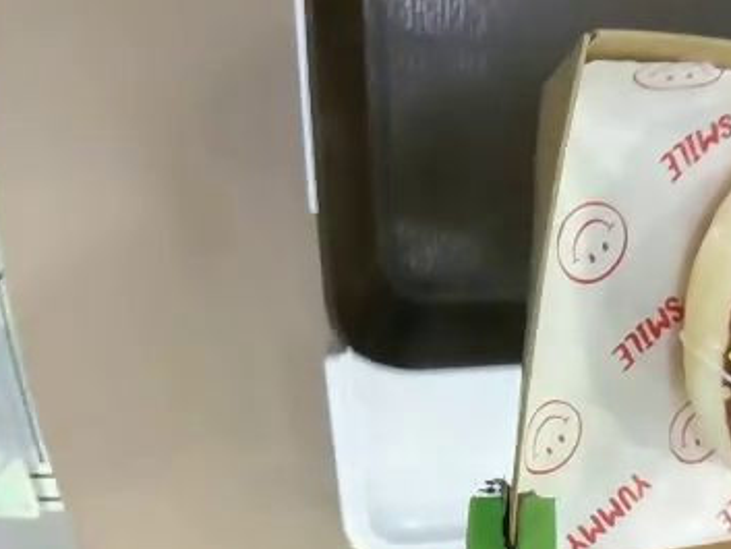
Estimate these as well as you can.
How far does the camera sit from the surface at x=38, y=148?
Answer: The surface at x=38, y=148 sits about 495 millimetres away.
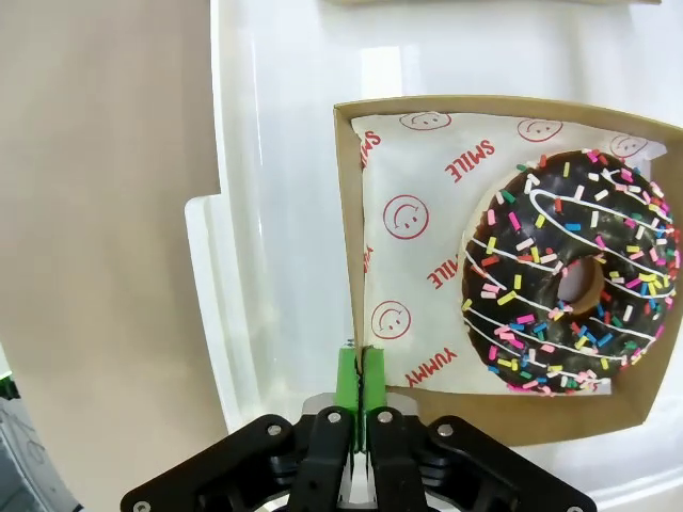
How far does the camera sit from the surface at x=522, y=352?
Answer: The surface at x=522, y=352 sits about 121 millimetres away.
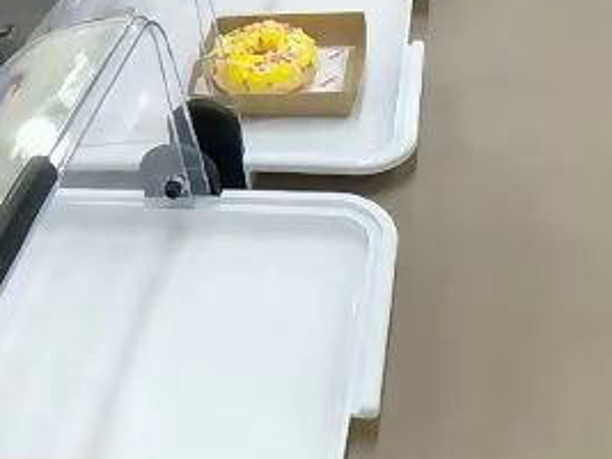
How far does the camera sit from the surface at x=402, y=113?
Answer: The surface at x=402, y=113 sits about 676 millimetres away.
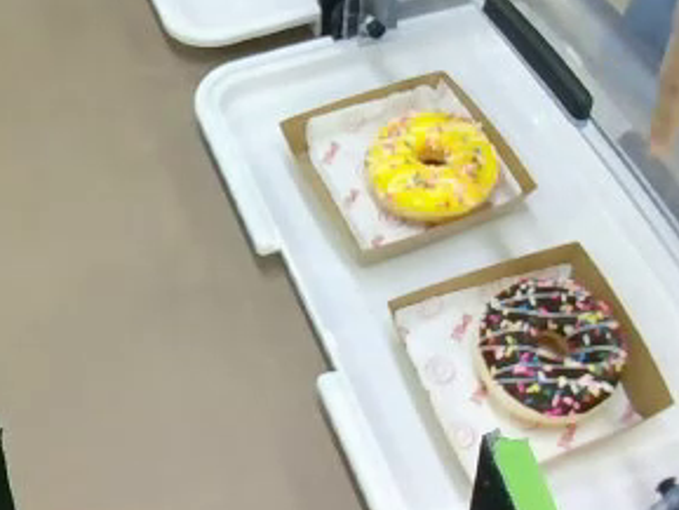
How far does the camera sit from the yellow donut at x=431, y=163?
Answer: The yellow donut at x=431, y=163 sits about 623 millimetres away.
